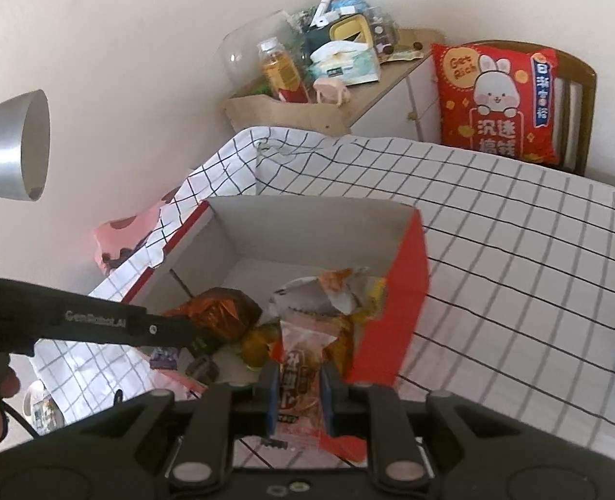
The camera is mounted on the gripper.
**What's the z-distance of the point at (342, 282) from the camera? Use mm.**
Approx. 354 mm.

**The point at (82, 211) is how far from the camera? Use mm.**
Approx. 640 mm.

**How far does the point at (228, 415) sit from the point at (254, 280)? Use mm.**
Approx. 398 mm.

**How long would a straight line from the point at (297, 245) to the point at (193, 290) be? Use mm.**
Approx. 146 mm.

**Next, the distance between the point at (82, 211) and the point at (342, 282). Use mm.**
Approx. 586 mm.

